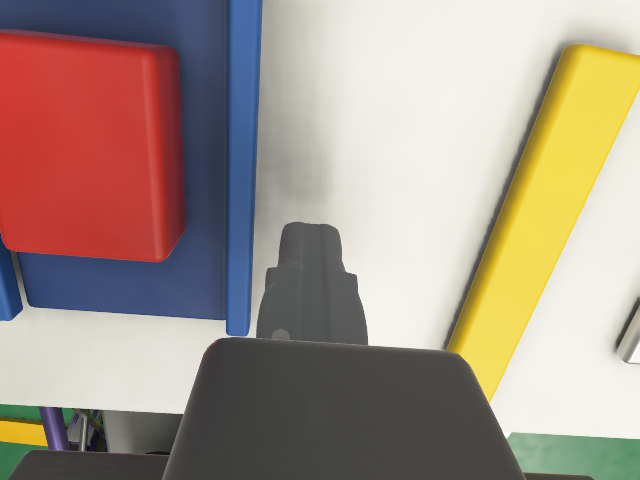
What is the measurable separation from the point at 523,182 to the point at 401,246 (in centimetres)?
5.6

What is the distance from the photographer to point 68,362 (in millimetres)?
218

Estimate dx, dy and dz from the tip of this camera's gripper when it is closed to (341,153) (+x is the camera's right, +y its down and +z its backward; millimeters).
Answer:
(13, -36, -6)

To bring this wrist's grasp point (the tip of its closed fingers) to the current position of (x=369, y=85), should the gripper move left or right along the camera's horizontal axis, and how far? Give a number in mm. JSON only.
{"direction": "right", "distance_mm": 23}

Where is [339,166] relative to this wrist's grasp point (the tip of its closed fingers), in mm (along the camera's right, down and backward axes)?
(12, -31, -8)

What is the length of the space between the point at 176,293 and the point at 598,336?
0.683ft

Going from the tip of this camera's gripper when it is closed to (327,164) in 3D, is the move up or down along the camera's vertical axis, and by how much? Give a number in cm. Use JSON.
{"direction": "up", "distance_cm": 3.2}

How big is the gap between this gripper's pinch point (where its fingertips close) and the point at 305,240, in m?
0.02

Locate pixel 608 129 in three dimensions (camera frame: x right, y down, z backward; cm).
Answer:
(10.8, -4.1, -16.1)

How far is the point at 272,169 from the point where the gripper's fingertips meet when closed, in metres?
0.04

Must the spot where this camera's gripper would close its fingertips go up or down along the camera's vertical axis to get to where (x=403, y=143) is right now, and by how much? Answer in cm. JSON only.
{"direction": "up", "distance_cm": 4.0}

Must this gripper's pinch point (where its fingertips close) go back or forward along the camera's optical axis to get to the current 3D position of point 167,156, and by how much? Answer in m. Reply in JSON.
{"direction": "back", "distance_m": 0.028}

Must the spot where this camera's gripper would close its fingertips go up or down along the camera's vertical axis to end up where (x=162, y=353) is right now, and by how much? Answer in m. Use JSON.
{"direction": "down", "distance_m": 0.056}

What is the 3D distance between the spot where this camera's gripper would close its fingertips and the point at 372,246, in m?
0.04

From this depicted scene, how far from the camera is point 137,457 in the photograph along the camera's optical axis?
0.191 ft

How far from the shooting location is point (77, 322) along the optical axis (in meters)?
0.21

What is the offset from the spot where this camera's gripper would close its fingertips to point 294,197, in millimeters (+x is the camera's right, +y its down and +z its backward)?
(-7, -19, -14)

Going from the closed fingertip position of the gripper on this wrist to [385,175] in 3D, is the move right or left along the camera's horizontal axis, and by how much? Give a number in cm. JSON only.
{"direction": "right", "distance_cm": 3.1}

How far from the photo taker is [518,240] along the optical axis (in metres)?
0.18

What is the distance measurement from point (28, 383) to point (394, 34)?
0.795 ft
